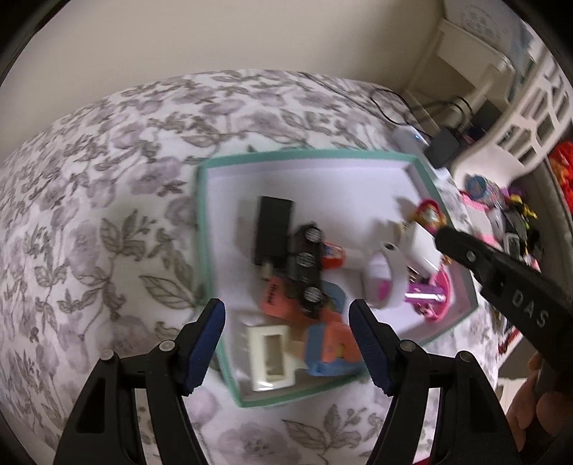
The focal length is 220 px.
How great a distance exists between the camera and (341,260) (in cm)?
19.2

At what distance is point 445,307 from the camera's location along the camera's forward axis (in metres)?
0.195

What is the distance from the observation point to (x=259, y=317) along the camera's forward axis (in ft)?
0.601

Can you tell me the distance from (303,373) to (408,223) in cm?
21.2

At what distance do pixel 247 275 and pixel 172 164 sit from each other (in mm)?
167

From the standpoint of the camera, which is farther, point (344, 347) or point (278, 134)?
point (278, 134)

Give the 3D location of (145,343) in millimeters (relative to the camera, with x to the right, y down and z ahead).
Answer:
(-130, 90, 159)

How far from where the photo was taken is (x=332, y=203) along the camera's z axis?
237 millimetres

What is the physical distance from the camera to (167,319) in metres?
0.172

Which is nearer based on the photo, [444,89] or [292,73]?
[292,73]

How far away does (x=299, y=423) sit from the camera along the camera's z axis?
152mm

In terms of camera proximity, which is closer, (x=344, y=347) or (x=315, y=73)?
(x=344, y=347)

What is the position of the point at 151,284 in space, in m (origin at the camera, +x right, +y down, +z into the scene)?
(-0.128, 0.037, 0.180)

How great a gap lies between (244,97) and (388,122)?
0.260m

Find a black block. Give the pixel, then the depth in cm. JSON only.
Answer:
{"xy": [271, 229], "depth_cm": 17.3}

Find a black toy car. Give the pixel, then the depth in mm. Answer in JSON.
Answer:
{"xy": [306, 265], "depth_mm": 154}

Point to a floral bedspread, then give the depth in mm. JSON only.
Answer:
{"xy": [107, 215], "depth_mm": 195}

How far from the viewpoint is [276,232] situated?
0.173 meters

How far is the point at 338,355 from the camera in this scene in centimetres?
13.8

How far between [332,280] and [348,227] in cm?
6.3
